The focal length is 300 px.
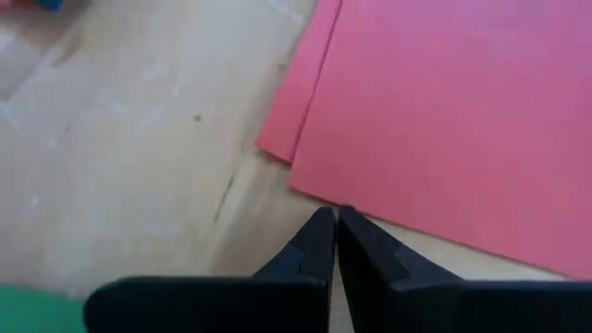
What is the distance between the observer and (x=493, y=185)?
0.121m

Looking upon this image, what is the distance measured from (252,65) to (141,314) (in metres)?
0.108

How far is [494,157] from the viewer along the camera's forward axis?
0.407 ft

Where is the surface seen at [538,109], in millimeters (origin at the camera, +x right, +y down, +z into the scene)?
(108, -27, 133)

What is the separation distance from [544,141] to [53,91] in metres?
0.201

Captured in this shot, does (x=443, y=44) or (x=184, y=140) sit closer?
(x=184, y=140)

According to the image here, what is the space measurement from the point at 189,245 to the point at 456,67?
134 mm

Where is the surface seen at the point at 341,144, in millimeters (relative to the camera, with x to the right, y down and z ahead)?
(17, -10, 118)

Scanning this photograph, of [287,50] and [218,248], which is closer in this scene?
[218,248]

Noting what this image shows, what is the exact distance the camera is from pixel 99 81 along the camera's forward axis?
11.5 centimetres

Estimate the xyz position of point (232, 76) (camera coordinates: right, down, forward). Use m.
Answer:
(-0.027, -0.038, 0.122)

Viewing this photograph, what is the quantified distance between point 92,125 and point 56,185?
0.95 inches

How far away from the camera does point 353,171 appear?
4.57 inches

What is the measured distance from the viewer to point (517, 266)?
0.373 ft

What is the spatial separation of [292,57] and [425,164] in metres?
0.071

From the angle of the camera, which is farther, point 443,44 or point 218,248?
point 443,44

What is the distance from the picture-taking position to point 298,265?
6.4 cm

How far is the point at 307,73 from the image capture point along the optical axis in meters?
0.126

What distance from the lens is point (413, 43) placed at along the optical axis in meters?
0.135

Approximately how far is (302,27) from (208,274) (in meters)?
0.109

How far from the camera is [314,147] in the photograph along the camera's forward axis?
4.60 inches
